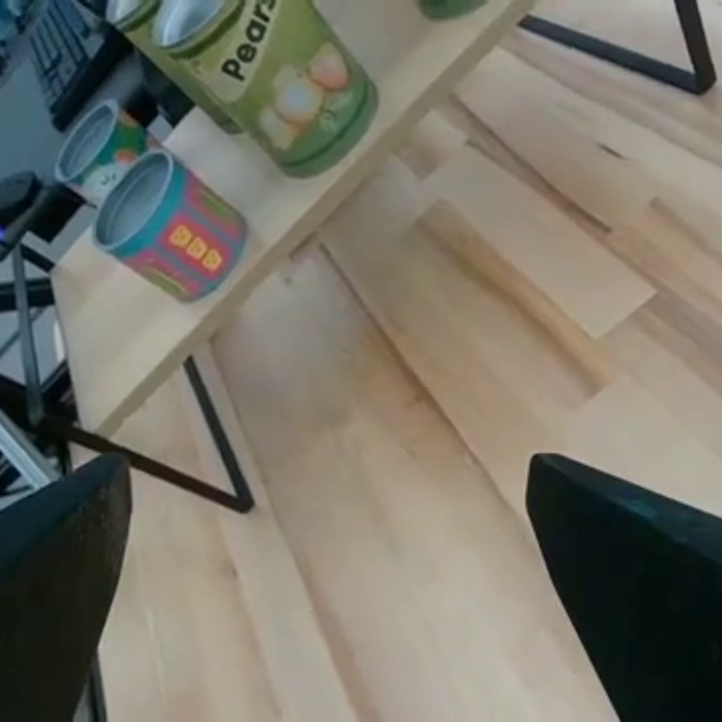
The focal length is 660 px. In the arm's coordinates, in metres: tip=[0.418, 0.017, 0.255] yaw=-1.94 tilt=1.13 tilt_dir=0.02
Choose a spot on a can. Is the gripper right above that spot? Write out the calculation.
Can: at (169, 227)
Spot straight below the gripper: (694, 692)
Error right in the picture ≈ -0.133 m
Error up in the picture ≈ 0.204 m
Picture right, in the arm's axes = (cos(yaw), sin(yaw)) = (cos(-1.94), sin(-1.94)) = (-0.361, -0.933)
Picture up, in the arm's axes = (-sin(yaw), cos(yaw)) = (0.933, -0.361)
Move = error right × picture right + error up × picture up = -0.133 × (-0.361, -0.933) + 0.204 × (0.933, -0.361) = (0.238, 0.050) m
Target = tip + move = (0.418, 0.017) + (0.238, 0.050) = (0.656, 0.067) m
Distance to move = √(0.238² + 0.050²) = 0.243 m
Lined up (within 0.02 m)? 0.243 ≥ 0.02, so no
